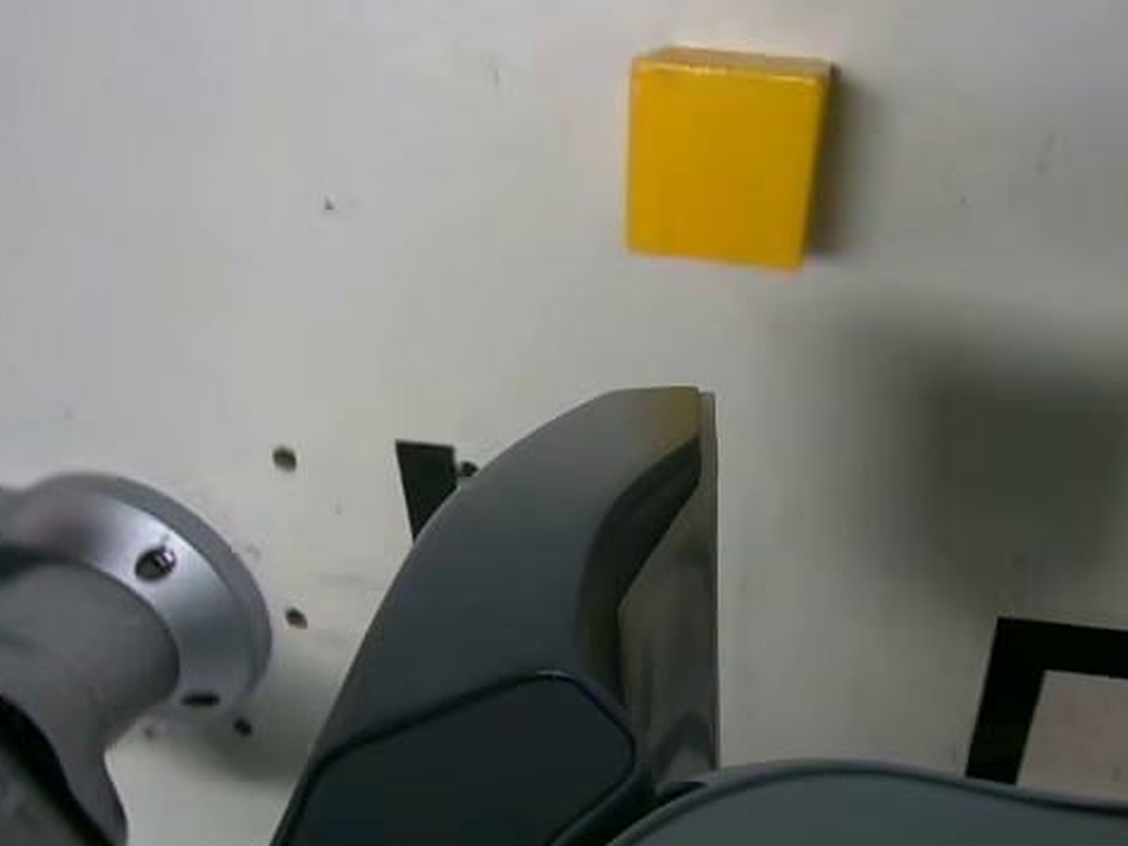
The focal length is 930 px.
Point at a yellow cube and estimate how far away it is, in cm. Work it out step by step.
Pixel: (723, 122)
Edges: (631, 145), (813, 166)
Size in the image = sqrt((813 - 631)**2 + (166 - 145)**2) = 183 px
Real size ~ 3.9 cm
Distance = focal length * real size / size in the image = 930 * 3.9 / 183 = 19.8 cm
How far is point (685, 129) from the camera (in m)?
0.193
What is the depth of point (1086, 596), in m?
0.274
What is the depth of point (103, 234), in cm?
27.1
